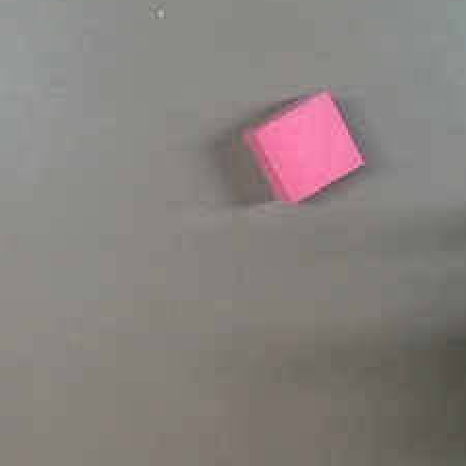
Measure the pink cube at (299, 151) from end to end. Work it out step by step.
Physical size ≈ 6.4 cm
Edge pixels: (264, 171), (344, 127)
Size in pixels = √((344 − 264)² + (171 − 127)²) = 91 px
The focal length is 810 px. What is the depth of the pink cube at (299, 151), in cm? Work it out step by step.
Depth = focal length × physical size ÷ size in pixels = 810 × 6.4 ÷ 91 = 57.0 cm
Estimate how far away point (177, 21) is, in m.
0.62
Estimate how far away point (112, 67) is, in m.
0.62
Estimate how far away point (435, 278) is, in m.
0.65
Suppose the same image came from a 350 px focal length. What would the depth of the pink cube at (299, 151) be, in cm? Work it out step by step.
Depth = focal length × physical size ÷ size in pixels = 350 × 6.4 ÷ 91 = 24.6 cm
